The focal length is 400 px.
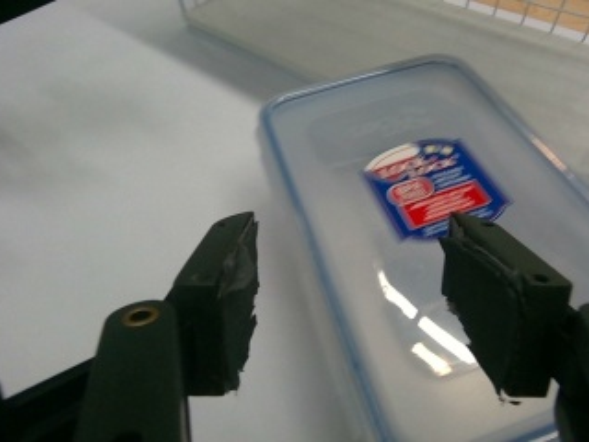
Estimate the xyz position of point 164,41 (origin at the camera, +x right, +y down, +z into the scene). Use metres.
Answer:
(-0.127, -0.177, 0.401)

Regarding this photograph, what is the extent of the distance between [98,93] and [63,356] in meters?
0.236

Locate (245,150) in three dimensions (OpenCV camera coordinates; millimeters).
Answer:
(-36, -53, 304)

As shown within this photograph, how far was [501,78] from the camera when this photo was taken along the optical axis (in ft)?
0.962

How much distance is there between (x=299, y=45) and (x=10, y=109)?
259 mm

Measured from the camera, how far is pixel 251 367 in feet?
0.697

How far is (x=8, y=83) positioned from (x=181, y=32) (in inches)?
6.51

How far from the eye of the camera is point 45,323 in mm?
241

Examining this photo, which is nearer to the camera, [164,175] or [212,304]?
[212,304]

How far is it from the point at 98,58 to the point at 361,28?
0.829 feet

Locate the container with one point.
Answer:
(442, 146)

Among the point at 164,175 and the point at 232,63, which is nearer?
the point at 164,175

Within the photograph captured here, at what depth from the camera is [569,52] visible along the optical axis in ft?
0.990

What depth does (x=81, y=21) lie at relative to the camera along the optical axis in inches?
17.24

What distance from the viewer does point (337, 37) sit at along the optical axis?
1.167 feet

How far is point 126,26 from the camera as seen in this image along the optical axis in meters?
0.423

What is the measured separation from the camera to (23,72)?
392 mm

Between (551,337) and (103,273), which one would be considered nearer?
(551,337)
